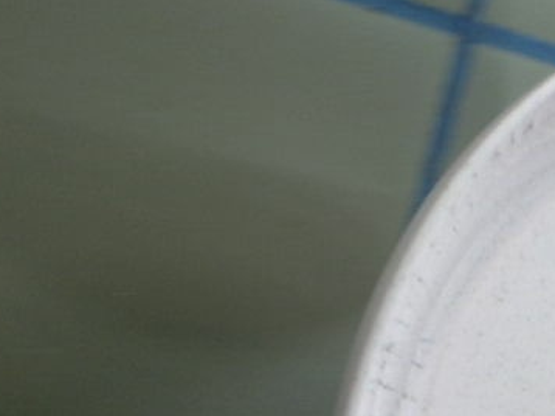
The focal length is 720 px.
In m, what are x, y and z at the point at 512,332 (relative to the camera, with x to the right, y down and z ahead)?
(0.064, 0.034, 0.201)

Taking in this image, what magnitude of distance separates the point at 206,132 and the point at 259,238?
0.051 meters

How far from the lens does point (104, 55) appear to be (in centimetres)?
28.4

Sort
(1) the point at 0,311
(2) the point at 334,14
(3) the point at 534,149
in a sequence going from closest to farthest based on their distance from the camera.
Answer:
(3) the point at 534,149 < (1) the point at 0,311 < (2) the point at 334,14

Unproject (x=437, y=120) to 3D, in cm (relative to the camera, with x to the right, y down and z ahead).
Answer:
(7.4, -4.0, 32.9)

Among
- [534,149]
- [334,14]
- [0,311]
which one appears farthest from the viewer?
[334,14]

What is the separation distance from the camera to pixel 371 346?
6.55 inches

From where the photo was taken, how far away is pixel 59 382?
0.299 metres

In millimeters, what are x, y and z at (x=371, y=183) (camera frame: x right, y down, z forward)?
(42, -11, 323)

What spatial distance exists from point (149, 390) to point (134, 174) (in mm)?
92

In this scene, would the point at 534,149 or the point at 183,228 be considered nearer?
the point at 534,149

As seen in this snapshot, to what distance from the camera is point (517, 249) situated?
200mm

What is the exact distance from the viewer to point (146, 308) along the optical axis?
305 millimetres

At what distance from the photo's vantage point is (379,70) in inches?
12.48

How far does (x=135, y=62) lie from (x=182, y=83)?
2.0 cm

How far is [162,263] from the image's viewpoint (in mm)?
304

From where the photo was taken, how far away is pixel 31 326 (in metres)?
0.293

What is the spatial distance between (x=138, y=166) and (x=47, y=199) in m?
0.038

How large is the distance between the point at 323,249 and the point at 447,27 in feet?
0.379

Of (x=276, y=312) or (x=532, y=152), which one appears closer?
(x=532, y=152)

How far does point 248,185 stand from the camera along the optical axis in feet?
1.015

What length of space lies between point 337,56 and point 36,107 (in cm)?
12.7

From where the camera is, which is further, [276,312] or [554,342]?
[276,312]
